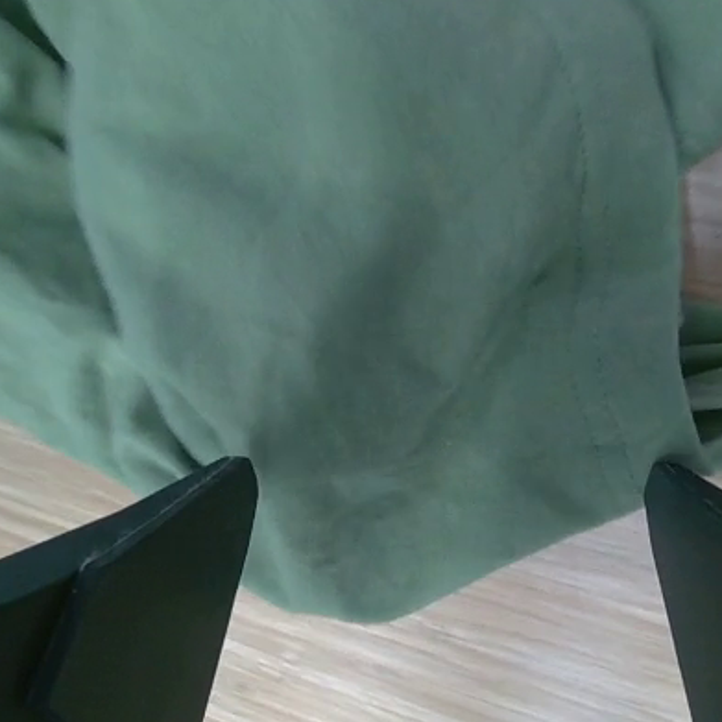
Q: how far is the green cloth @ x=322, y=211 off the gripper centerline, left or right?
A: Left 2.6 cm.
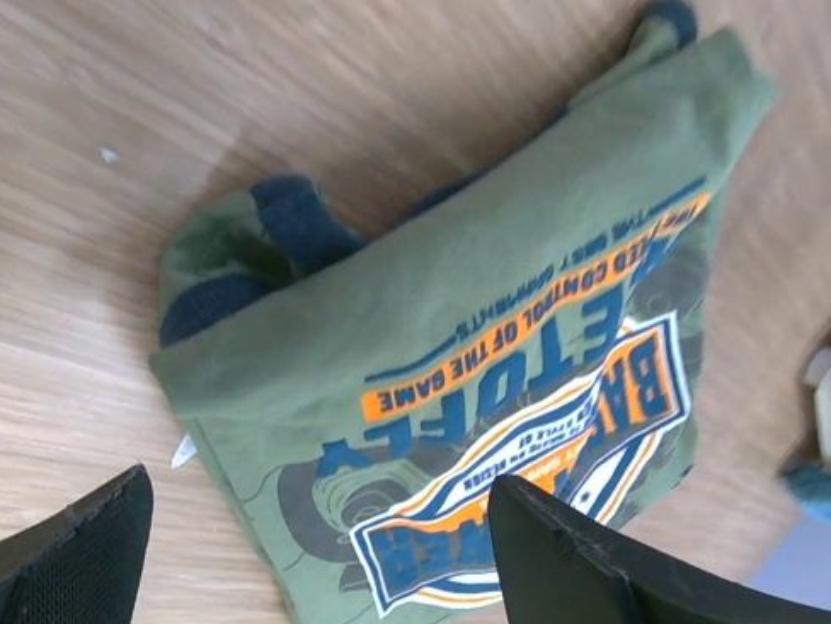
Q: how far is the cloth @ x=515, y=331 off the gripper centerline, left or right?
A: Right 5.7 cm.
